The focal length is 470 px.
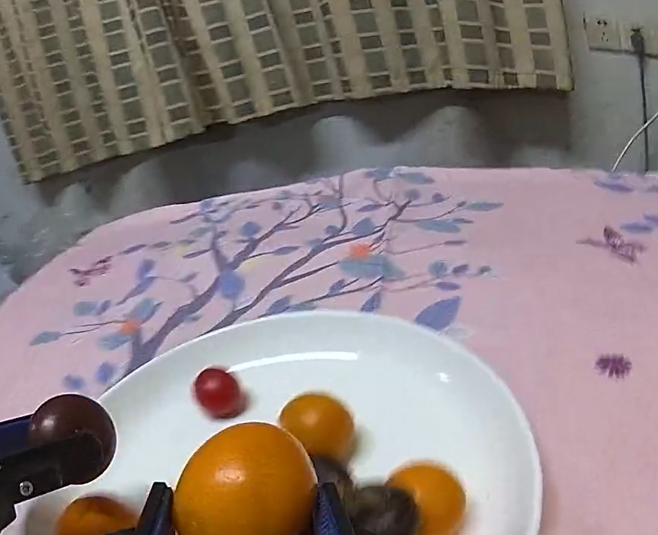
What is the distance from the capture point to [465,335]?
32.0cm

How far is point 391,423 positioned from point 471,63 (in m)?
0.78

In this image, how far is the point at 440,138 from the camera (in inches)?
40.66

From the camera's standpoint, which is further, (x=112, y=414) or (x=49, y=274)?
(x=49, y=274)

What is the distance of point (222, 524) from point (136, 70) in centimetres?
105.4

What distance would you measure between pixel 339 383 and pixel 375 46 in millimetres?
825

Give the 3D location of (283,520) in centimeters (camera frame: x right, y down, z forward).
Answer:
(-1.0, 6.0, 10.1)

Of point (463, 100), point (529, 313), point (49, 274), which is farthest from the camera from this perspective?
point (463, 100)

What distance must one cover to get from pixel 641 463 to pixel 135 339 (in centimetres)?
39.0

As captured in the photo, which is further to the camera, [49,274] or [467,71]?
[467,71]

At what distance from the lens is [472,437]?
21.8 cm

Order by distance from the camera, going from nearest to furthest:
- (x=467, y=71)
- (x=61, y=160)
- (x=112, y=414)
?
(x=112, y=414) → (x=467, y=71) → (x=61, y=160)

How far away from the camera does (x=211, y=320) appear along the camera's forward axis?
39.4cm

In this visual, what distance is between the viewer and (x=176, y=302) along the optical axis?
1.405 ft

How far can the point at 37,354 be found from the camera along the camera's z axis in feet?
1.29

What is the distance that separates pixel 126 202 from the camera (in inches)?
48.60

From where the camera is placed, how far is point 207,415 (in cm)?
27.3

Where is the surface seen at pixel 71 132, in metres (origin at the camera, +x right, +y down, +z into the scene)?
(-0.642, -0.392, 1.068)

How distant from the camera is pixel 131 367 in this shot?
1.128 feet

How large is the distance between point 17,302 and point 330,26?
0.79 m

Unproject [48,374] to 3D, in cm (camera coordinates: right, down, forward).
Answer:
(-25.2, 8.8, 36.1)

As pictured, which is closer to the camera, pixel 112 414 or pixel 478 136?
pixel 112 414

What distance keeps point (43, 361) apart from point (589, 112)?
1.13 meters
